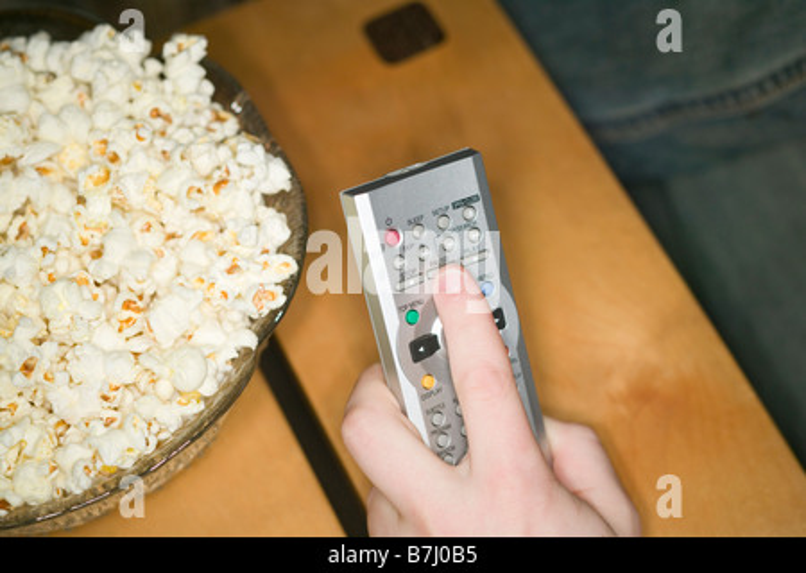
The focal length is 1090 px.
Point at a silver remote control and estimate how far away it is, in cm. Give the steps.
Pixel: (405, 278)
Opposite edges: (412, 167), (459, 461)
Span in the image = √((459 − 412)² + (461 − 167)²) = 298 px
Real span ≈ 11.3 cm
Depth = focal length × real span ÷ span in the image = 1090 × 11.3 ÷ 298 = 41.3 cm
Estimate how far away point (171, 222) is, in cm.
41.6
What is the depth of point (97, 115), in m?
0.430
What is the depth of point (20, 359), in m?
0.401
